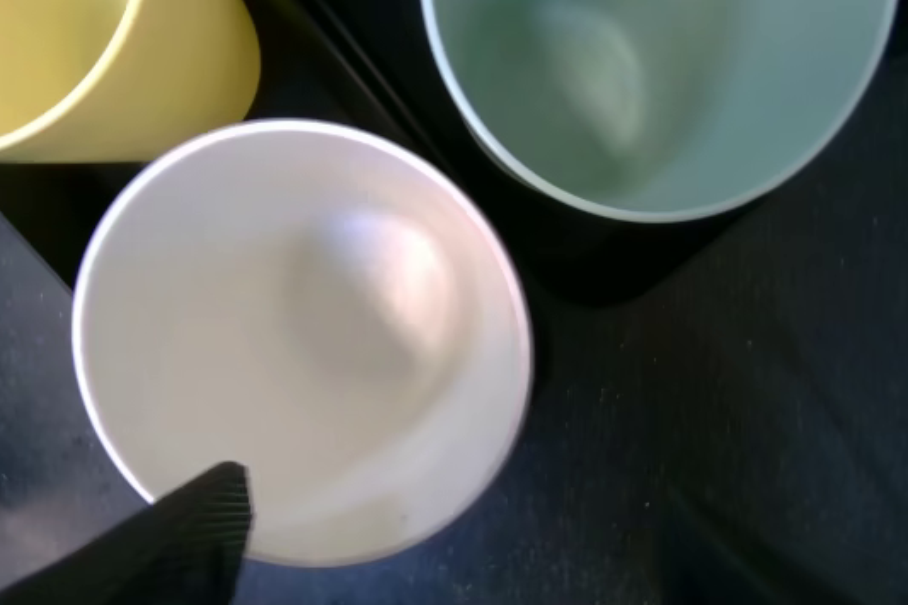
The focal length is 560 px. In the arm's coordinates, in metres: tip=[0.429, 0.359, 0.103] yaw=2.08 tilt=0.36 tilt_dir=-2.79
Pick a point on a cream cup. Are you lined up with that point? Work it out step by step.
Cream cup: pixel (333, 338)
Going straight down, the gripper lands at: (440, 382)
Gap right in the picture ≈ -0.032 m
Gap up in the picture ≈ 0.011 m
Picture right, in the arm's axes = (cos(yaw), sin(yaw)) = (cos(2.08), sin(2.08)) = (-0.487, 0.873)
Picture up, in the arm's axes = (-sin(yaw), cos(yaw)) = (-0.873, -0.487)
Move = gap right · picture right + gap up · picture up = -0.032 · (-0.487, 0.873) + 0.011 · (-0.873, -0.487) = (0.006, -0.033) m
Target = tip + move = (0.429, 0.359) + (0.006, -0.033) = (0.435, 0.326) m
Length of the move = √(0.006² + (-0.033)²) = 0.034 m
Lined up (within 0.02 m)? 0.034 ≥ 0.02, so no
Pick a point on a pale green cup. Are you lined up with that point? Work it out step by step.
Pale green cup: pixel (660, 99)
Going straight down, the gripper lands at: (440, 382)
Gap right in the picture ≈ 0.061 m
Gap up in the picture ≈ 0.083 m
Picture right, in the arm's axes = (cos(yaw), sin(yaw)) = (cos(2.08), sin(2.08)) = (-0.487, 0.873)
Picture up, in the arm's axes = (-sin(yaw), cos(yaw)) = (-0.873, -0.487)
Move = gap right · picture right + gap up · picture up = 0.061 · (-0.487, 0.873) + 0.083 · (-0.873, -0.487) = (-0.102, 0.013) m
Target = tip + move = (0.429, 0.359) + (-0.102, 0.013) = (0.327, 0.372) m
Length of the move = √((-0.102)² + 0.013²) = 0.103 m
Lined up (within 0.02 m)? 0.103 ≥ 0.02, so no
